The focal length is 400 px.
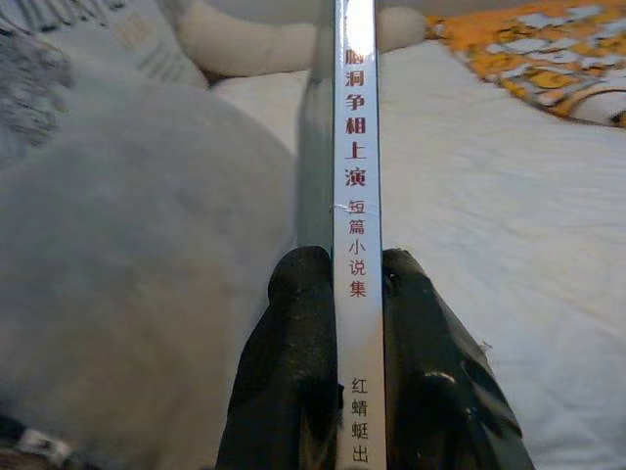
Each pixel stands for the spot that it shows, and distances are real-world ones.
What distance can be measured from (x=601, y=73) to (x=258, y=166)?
0.80 meters

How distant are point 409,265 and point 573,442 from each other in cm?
34.9

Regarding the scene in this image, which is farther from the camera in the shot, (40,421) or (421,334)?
(40,421)

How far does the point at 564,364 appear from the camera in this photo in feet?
1.14

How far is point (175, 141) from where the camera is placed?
1.126ft

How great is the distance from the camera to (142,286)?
0.809 ft

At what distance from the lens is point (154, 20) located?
80.7 centimetres

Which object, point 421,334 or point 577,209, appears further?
point 577,209

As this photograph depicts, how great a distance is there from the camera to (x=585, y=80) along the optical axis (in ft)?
2.57

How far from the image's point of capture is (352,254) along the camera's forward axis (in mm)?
79

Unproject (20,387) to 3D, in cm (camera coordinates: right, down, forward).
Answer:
(-15.5, 7.8, 20.9)

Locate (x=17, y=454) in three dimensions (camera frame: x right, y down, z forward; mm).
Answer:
(-157, 114, 211)

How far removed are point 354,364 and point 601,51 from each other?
1.15 metres

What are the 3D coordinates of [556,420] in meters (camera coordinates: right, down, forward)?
(0.198, 0.151, 0.330)

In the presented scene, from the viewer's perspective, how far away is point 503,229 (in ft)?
1.55

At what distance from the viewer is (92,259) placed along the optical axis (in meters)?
0.24

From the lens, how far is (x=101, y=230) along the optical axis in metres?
0.25

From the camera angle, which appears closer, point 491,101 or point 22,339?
point 22,339

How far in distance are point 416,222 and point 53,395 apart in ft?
1.32

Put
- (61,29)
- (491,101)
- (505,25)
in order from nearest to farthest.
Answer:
(61,29), (491,101), (505,25)

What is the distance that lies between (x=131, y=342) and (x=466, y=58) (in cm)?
105.9

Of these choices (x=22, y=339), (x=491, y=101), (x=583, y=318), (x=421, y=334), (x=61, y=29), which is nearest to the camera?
(x=421, y=334)

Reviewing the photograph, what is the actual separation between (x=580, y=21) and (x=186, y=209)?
133.7 cm
